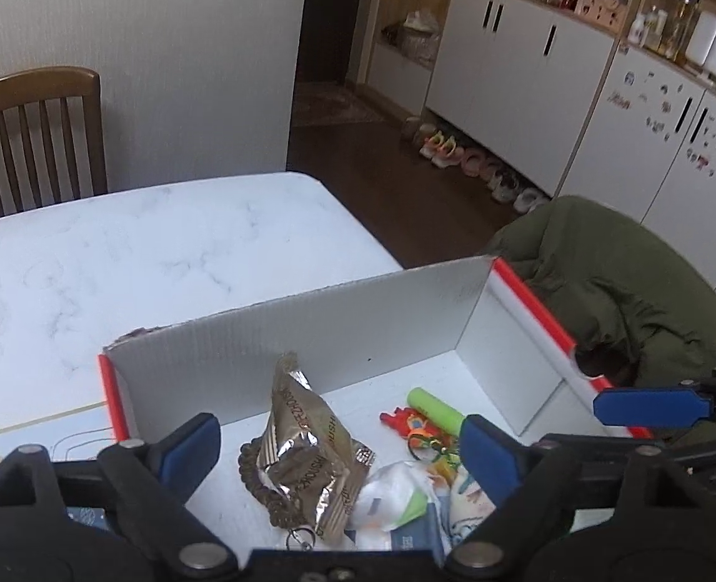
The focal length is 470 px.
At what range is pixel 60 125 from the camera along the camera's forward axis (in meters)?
0.862

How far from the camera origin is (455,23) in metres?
2.091

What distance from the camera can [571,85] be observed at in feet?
5.442

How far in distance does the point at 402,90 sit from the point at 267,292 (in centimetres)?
253.2

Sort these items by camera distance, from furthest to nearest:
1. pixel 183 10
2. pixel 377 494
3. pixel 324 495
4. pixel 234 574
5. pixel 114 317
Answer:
pixel 183 10, pixel 114 317, pixel 377 494, pixel 324 495, pixel 234 574

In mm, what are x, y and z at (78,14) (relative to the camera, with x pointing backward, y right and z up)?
(-782, -627, 641)

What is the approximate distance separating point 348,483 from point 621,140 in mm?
1786

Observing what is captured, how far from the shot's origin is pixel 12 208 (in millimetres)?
899

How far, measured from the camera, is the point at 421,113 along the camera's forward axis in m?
2.539

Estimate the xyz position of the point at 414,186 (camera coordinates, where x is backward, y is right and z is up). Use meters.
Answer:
(-2.129, 0.264, 0.486)

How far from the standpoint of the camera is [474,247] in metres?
1.851

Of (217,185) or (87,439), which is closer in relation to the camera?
(87,439)

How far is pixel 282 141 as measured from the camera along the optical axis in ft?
4.399

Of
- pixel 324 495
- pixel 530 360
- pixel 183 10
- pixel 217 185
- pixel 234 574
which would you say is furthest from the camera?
pixel 183 10

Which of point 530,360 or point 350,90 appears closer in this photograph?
point 530,360

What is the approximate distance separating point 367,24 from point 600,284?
2649 millimetres

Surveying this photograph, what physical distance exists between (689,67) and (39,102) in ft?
7.077

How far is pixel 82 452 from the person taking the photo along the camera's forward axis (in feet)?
0.895

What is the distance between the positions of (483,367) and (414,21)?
262.8cm

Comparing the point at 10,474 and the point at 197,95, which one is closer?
the point at 10,474

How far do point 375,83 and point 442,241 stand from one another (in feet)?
4.997

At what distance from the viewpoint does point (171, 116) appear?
1097 millimetres

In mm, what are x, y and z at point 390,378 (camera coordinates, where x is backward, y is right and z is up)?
(-369, 26, -70)
